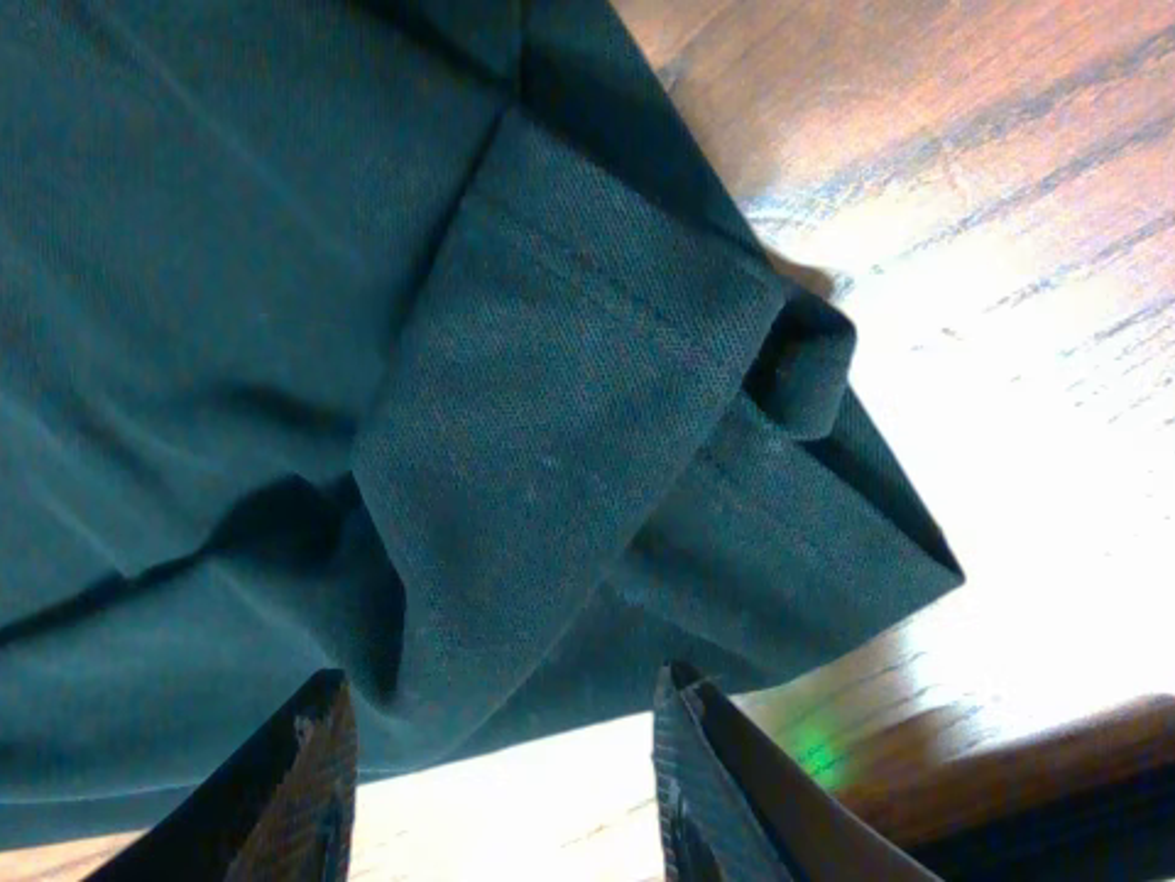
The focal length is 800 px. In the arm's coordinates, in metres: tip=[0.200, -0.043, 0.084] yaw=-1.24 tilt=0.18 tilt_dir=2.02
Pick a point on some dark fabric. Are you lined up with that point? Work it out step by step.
Dark fabric: at (280, 358)
Spot straight below the gripper: (574, 429)
Error right in the image ≈ -0.073 m
Error up in the image ≈ 0.007 m
Image right, in the arm's axes = (cos(yaw), sin(yaw)) = (cos(-1.24), sin(-1.24)) = (0.325, -0.946)
Image up, in the arm's axes = (-sin(yaw), cos(yaw)) = (0.946, 0.325)
Move = error right · image right + error up · image up = -0.073 · (0.325, -0.946) + 0.007 · (0.946, 0.325) = (-0.017, 0.071) m
Goal = tip + move = (0.200, -0.043) + (-0.017, 0.071) = (0.183, 0.028) m
Distance to move = √((-0.017)² + 0.071²) = 0.073 m
Lined up (within 0.02 m)? 0.073 ≥ 0.02, so no
